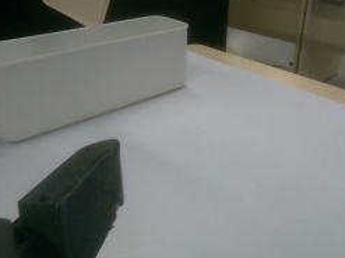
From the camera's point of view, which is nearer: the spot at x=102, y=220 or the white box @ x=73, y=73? The spot at x=102, y=220 is closest.
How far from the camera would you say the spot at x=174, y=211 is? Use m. Around 0.266 meters.
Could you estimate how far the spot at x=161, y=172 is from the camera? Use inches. Close to 12.2 inches.
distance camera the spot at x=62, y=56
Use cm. Roughly 35.9 centimeters from the viewpoint.
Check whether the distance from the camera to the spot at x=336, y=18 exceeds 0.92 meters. Yes.
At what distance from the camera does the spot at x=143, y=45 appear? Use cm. I'd say 40.7 centimeters.
